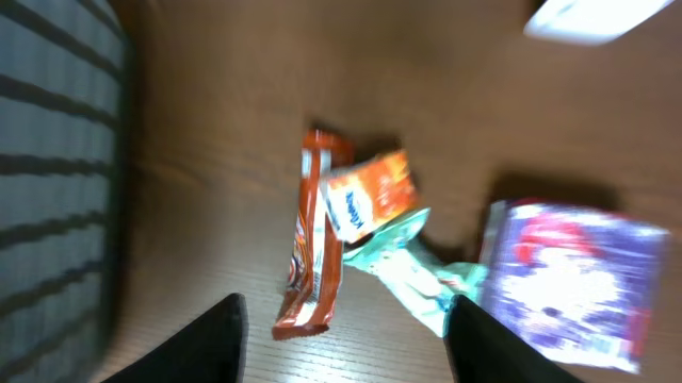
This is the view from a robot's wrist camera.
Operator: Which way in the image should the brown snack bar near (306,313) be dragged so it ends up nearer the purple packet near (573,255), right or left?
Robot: right
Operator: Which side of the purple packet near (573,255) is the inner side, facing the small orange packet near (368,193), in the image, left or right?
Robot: left
